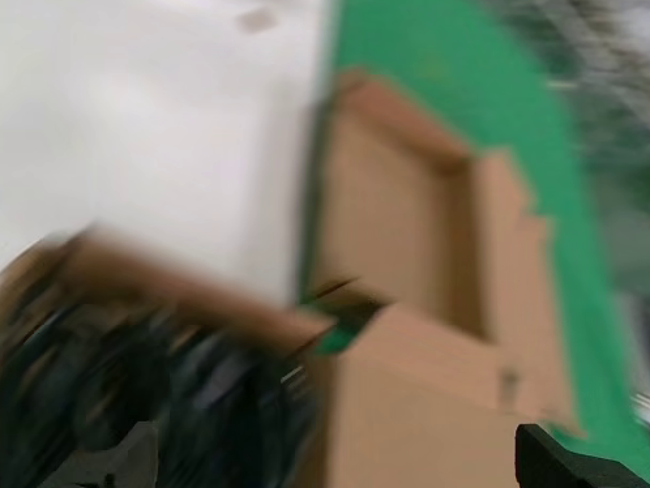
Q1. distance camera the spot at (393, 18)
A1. Estimated at 73.1 cm.

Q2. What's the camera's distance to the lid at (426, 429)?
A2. That's 38.4 cm.

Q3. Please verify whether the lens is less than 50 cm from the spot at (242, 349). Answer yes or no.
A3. yes

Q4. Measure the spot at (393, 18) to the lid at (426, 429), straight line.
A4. Looks like 57.8 cm.

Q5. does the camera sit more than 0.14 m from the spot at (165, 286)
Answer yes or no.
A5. yes

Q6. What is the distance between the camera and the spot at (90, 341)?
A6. Roughly 28.3 cm from the viewpoint.

